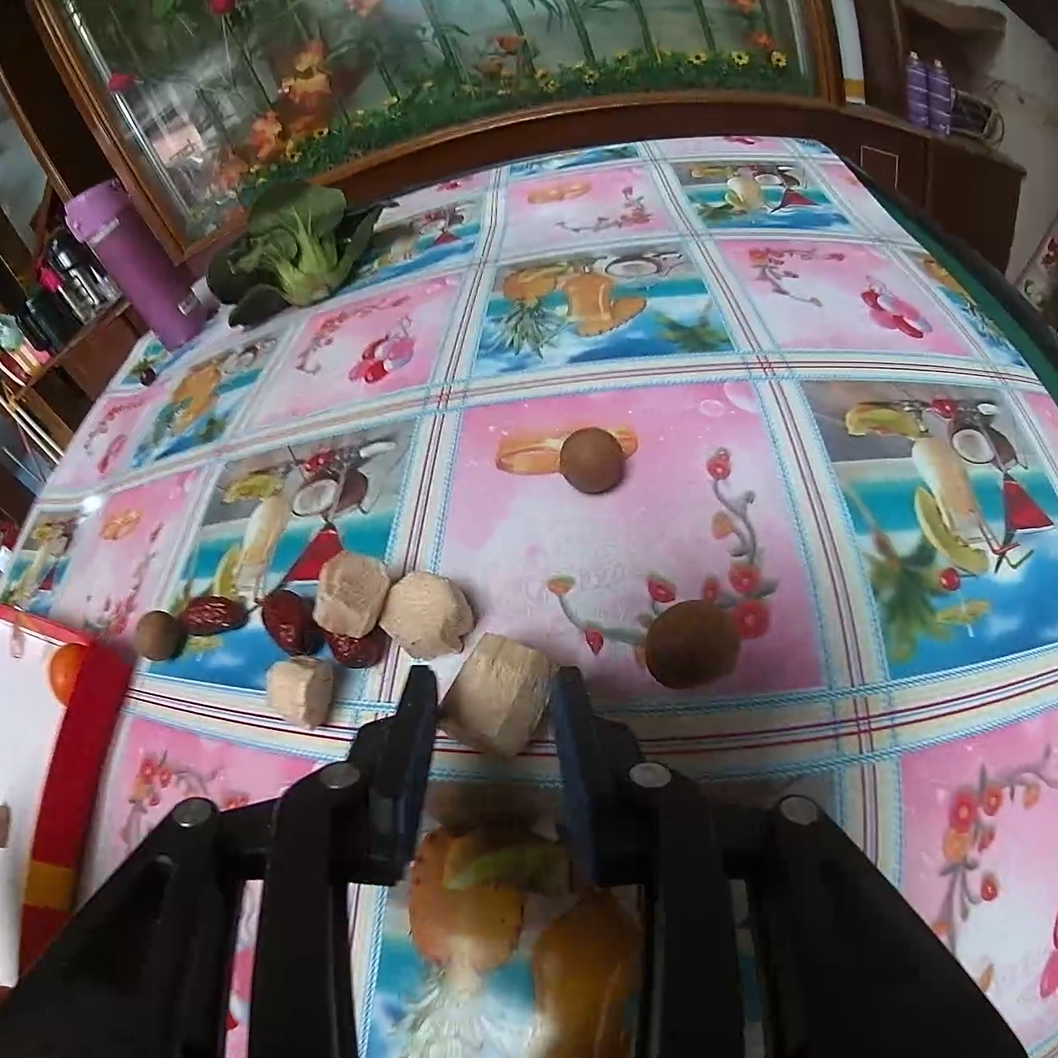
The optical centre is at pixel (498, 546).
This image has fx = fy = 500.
1. quick one: x, y, z of the blocky beige fruit chunk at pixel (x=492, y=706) from the camera in cm? axes x right, y down, z forward.
(0.0, 3.8, 11.9)
2. where is the purple thermos bottle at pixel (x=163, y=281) relative to the camera? answer as x, y, z in cm, using x right, y down, z forward.
(-34.0, -27.7, 37.8)
